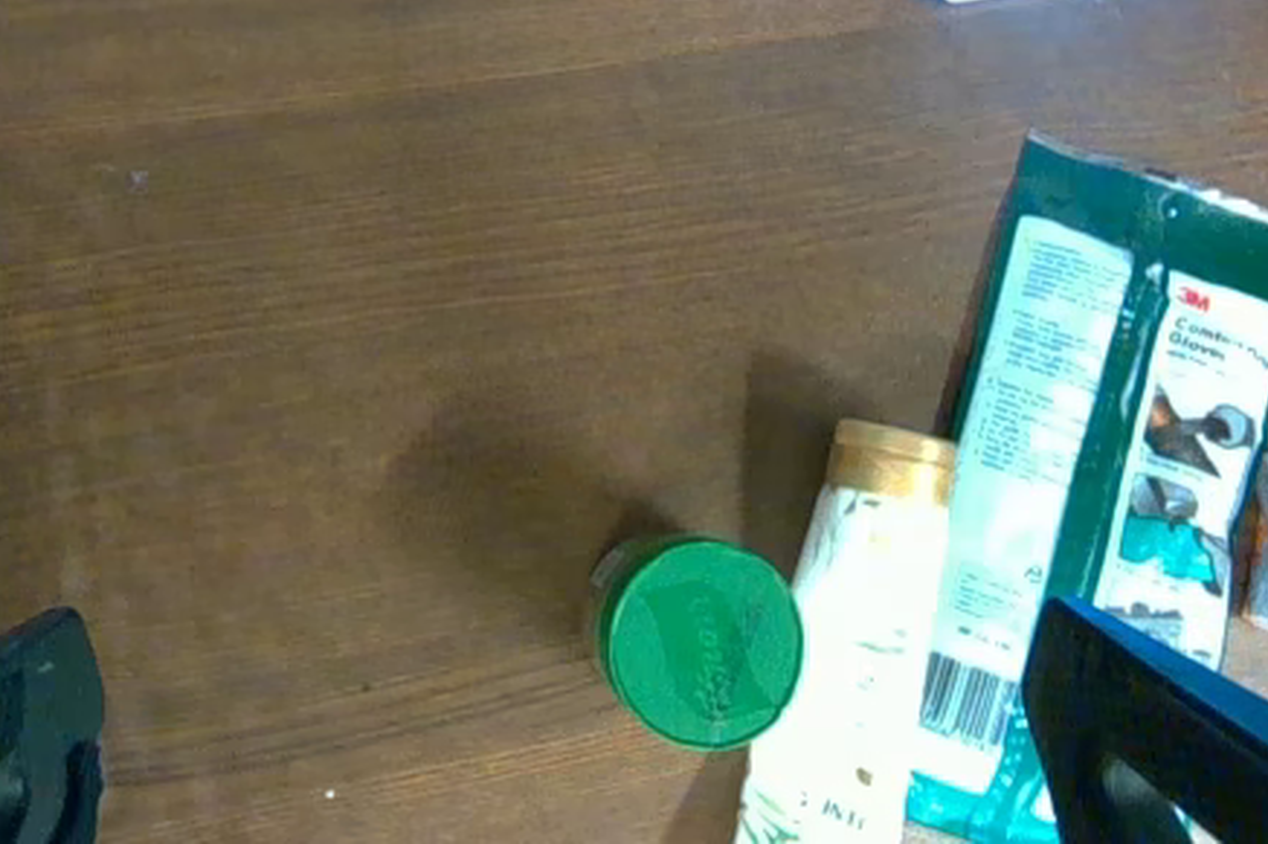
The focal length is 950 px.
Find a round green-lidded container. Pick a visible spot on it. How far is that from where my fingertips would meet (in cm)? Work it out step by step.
Where the fingertips would meet: at (557, 657), depth ~ 9.5 cm
Round green-lidded container: at (697, 630), depth ~ 30.8 cm
Forward = object depth - fingertip depth = 30.8 - 9.5 = 21.3 cm
Right of the fingertips ~ 4.4 cm
Down from the fingertips ~ 6.7 cm
Straight-line distance = sqrt(forward**2 + right**2 + down**2) = sqrt(21.3**2 + 4.4**2 + 6.7**2) = 22.8 cm
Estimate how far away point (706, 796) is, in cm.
37.7
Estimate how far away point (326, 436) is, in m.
0.390
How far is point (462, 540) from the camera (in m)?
0.387
